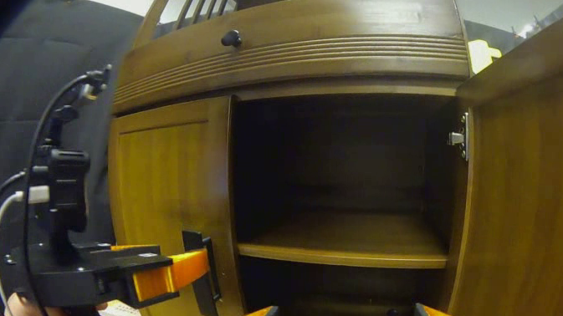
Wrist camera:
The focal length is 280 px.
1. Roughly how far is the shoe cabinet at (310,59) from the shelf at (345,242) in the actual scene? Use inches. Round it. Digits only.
10
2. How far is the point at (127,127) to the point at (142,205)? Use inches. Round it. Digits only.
6
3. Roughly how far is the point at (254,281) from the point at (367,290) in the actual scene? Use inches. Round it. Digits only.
14
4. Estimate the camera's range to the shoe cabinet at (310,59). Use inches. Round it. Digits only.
11
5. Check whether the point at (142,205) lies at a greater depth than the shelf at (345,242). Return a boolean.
true
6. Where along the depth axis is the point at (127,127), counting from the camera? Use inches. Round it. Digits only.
16
